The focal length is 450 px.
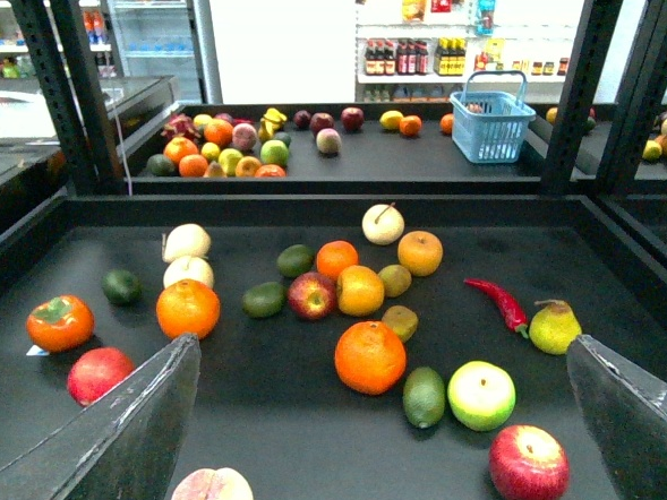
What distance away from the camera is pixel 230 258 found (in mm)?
939

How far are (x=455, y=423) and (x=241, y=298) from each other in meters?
0.428

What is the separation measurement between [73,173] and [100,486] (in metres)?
1.093

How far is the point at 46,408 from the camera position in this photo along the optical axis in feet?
2.018

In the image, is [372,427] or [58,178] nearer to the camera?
[372,427]

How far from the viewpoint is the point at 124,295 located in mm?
782

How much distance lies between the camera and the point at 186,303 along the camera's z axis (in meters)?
0.690

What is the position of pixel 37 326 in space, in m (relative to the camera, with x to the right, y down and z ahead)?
(-0.439, 0.114, 0.674)

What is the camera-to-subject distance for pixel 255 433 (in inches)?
22.77

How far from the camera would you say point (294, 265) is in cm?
86.3

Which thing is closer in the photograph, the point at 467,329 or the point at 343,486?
the point at 343,486

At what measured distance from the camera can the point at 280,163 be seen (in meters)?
1.404

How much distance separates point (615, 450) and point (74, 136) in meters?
1.078

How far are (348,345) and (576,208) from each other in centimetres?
70.0

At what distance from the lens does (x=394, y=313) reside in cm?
73.0

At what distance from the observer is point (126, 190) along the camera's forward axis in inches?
42.38

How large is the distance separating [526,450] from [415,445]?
133 millimetres

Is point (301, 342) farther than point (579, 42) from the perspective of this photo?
No

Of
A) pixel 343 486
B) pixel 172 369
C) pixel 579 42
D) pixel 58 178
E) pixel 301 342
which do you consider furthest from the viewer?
pixel 58 178

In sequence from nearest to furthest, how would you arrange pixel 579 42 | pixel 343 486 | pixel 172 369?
pixel 172 369 < pixel 343 486 < pixel 579 42

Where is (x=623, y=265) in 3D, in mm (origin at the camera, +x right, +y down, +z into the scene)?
(553, 29, 841)

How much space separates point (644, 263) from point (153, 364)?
0.917m

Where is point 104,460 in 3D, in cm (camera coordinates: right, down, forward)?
(-3.4, 3.1, 6.7)
